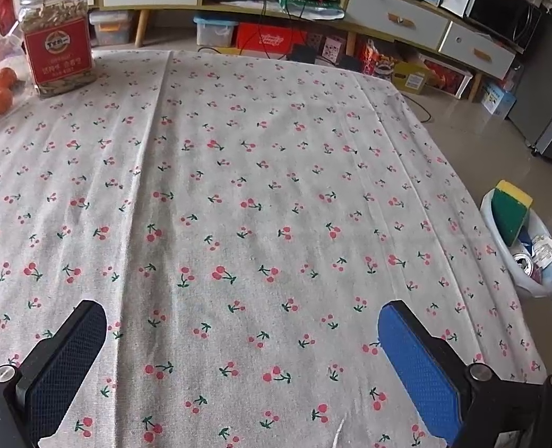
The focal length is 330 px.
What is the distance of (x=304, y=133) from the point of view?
375 millimetres

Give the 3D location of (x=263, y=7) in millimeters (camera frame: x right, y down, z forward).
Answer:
(-28, -797, 1008)

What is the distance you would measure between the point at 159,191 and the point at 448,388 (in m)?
0.266

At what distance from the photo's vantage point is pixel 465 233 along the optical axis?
0.339m

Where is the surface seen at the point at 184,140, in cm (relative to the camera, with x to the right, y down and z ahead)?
(-9.6, -8.9, 32.7)

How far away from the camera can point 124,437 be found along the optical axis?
153 millimetres

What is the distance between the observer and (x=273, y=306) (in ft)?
0.779

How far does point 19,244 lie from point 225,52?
1.161m

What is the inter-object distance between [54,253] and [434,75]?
168.1cm

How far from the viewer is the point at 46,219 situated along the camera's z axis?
228 mm

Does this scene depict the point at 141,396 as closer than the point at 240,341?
Yes

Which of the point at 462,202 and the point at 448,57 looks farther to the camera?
the point at 448,57

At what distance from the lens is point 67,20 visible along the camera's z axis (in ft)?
0.879

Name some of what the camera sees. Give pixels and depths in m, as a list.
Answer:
- cherry-print tablecloth (201, 181): 0.297 m

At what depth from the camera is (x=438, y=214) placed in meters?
0.339

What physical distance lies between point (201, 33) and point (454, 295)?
1.256 metres

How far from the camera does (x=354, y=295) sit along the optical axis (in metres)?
0.257

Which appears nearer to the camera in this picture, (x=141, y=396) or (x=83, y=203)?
(x=141, y=396)
